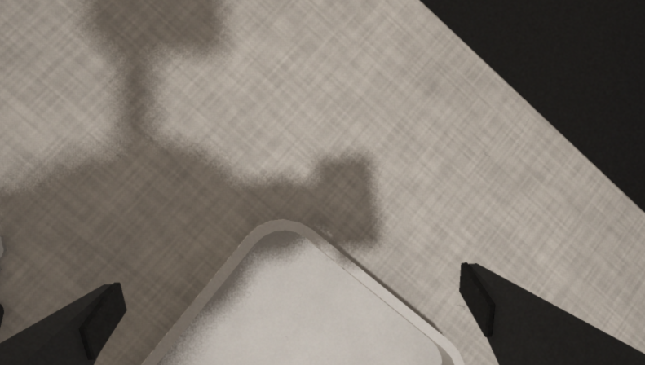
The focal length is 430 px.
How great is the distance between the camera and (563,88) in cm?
133.8

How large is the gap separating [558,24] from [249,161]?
1.432 metres

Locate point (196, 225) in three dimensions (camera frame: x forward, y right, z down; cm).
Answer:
(23.6, -6.9, 2.3)

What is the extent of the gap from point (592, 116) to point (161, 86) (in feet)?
4.767

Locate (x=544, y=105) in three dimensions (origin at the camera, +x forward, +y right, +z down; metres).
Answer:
(1.323, 0.675, -0.234)

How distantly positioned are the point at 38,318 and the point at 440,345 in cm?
21.0

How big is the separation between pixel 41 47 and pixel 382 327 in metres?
0.240

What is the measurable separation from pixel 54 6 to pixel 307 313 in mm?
215

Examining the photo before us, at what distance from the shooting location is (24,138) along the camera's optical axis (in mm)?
226

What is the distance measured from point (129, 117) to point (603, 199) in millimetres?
292

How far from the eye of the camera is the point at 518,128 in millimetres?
272

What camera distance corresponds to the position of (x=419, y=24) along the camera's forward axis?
10.48 inches

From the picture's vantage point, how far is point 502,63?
131.0 centimetres

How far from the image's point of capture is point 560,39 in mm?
1348

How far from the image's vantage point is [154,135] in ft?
0.775

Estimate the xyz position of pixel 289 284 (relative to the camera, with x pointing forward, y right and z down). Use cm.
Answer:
(23.9, -1.9, 5.7)

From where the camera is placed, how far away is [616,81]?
137.0 cm

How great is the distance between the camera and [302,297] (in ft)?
0.787
